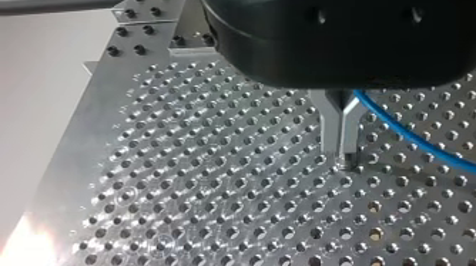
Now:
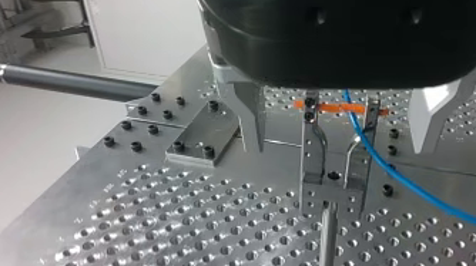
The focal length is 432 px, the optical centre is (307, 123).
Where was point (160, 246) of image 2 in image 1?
[195, 130]
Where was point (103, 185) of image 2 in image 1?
[124, 91]
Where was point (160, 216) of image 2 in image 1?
[186, 106]
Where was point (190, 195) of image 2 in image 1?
[205, 82]
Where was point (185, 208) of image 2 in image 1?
[205, 94]
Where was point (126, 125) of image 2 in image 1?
[121, 32]
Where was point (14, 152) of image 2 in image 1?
[12, 82]
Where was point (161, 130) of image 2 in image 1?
[156, 28]
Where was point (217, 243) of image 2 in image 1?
[243, 117]
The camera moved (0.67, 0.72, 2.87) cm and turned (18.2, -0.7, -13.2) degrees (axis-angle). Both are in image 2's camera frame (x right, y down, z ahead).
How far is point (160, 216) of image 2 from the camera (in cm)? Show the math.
In image 1: (186, 106)
Lens distortion: small
With the camera's turn undone = (186, 106) rotated by (-18.2, 0.7, 13.2) degrees = (179, 217)
Parallax in x = 179 − 160 = 19 px
Pixels from centre = 179 − 307 = -128 px
Depth = (focal length × move right − pixels from centre × move ahead) / parallax = (432 × 0.67 − (-128) × 2.87) / 19 = (289.44 − (-367.36)) / 19 = 656.8 / 19 = 34.6 cm
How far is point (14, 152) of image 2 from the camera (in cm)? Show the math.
In image 1: (12, 82)
Lens distortion: small
With the camera's turn undone = (12, 82) rotated by (-18.2, 0.7, 13.2) degrees = (22, 153)
Parallax in x = 22 − 14 = 8 px, too small to triangulate
Depth by eye ≈ 152.1 cm
